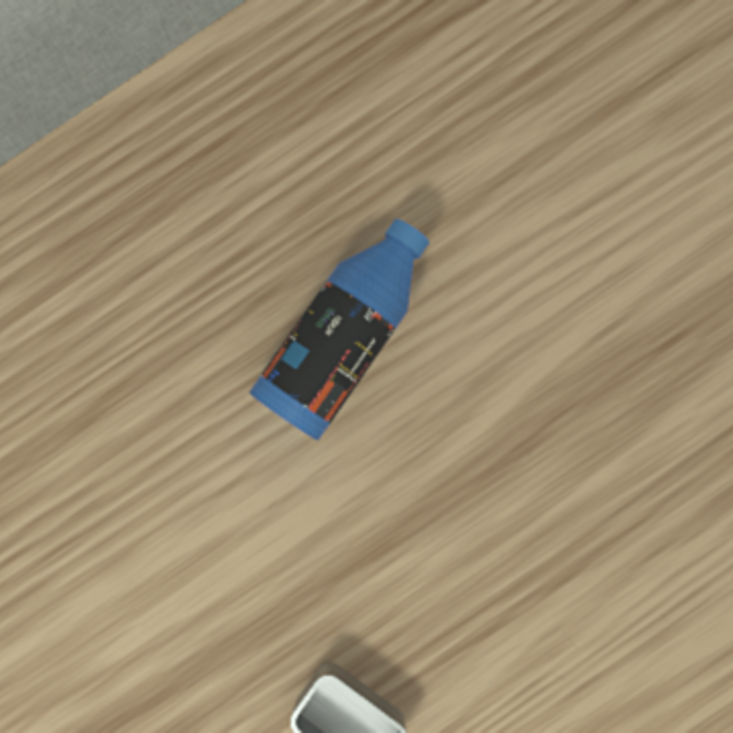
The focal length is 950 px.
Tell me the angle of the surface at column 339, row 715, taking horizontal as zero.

About 0 deg.

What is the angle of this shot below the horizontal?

About 87 deg.

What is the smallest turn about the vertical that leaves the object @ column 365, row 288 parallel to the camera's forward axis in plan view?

About 30 deg.

